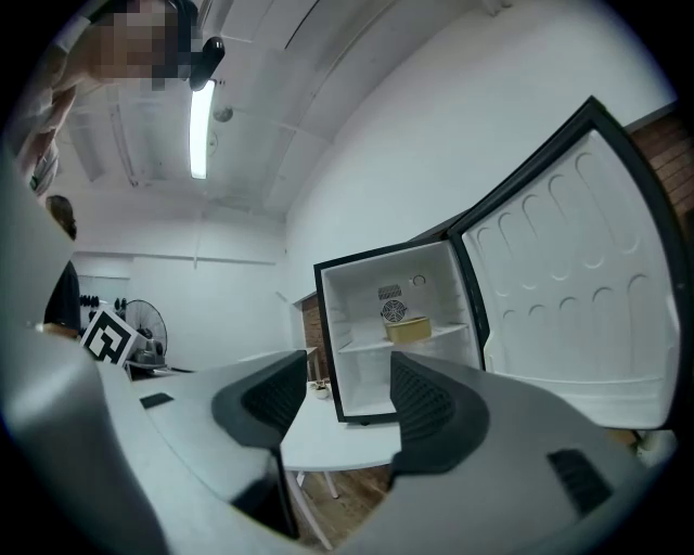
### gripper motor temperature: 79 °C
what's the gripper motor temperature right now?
the gripper motor is at 79 °c.

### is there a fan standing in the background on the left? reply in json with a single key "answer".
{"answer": "yes"}

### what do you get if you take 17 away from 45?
45 minus 17 is 28.

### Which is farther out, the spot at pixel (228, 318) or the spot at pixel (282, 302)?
the spot at pixel (282, 302)

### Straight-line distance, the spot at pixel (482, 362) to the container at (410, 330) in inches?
I'd say 8 inches.

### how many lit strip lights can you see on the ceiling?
there is one lit strip light on the ceiling.

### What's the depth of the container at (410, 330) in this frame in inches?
Roughly 15 inches.

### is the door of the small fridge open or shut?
wide open

